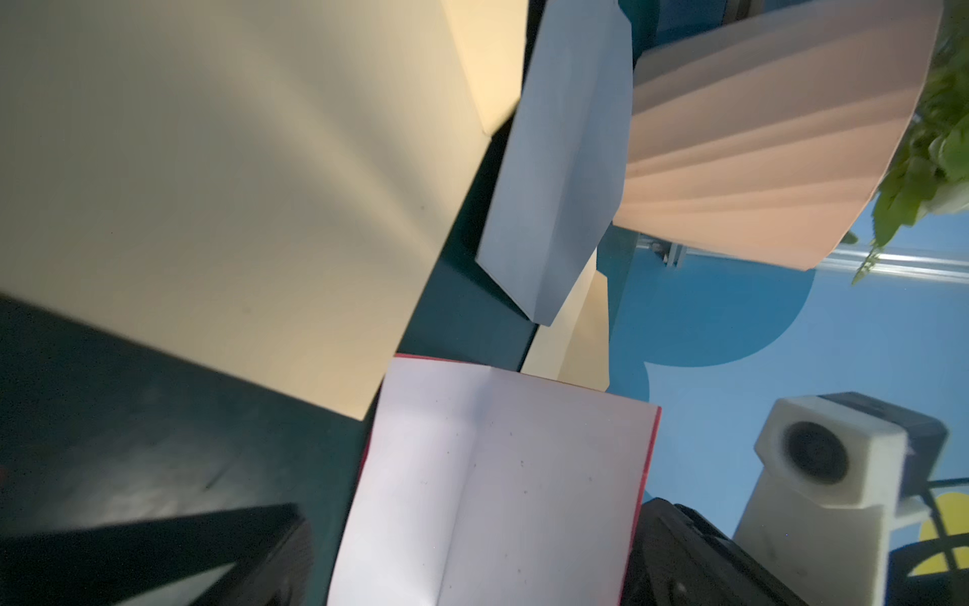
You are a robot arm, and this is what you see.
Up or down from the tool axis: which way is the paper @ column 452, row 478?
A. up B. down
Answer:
B
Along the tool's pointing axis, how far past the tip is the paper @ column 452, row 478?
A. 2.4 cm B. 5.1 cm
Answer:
B
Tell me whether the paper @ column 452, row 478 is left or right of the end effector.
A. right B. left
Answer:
B
